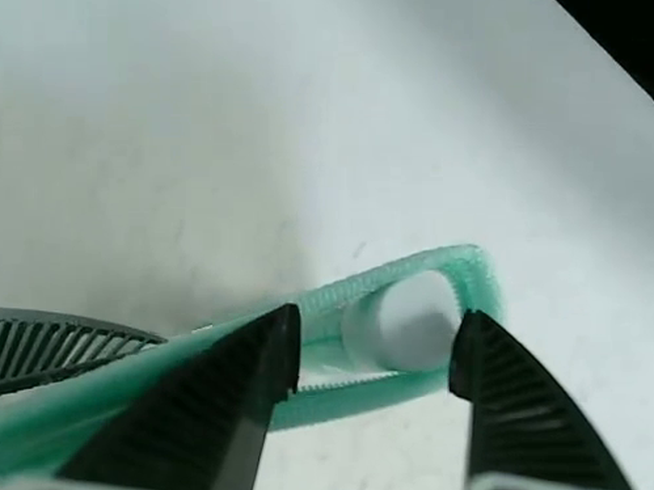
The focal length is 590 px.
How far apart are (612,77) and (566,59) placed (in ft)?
0.118

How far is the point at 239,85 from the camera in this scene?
0.361 meters

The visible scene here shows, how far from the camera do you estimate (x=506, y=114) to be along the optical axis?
39.3cm

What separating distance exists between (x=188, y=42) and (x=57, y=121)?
0.297 ft

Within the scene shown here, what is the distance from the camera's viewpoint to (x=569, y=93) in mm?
407

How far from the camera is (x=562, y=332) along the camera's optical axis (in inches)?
14.18

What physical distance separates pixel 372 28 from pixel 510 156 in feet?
0.408

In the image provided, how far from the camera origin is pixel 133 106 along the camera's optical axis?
345 mm

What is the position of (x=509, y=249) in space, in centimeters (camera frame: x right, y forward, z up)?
(11.3, 36.8, -0.3)

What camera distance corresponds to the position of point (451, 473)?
32.9cm

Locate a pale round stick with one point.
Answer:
[403, 313]

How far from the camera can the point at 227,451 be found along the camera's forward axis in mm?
92

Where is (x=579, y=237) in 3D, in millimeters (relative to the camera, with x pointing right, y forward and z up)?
(162, 379, 5)

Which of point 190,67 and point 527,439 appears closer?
point 527,439

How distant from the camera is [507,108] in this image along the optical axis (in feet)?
1.295

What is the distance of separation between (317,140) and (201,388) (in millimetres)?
274

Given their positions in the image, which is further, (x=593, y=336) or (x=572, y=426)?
(x=593, y=336)
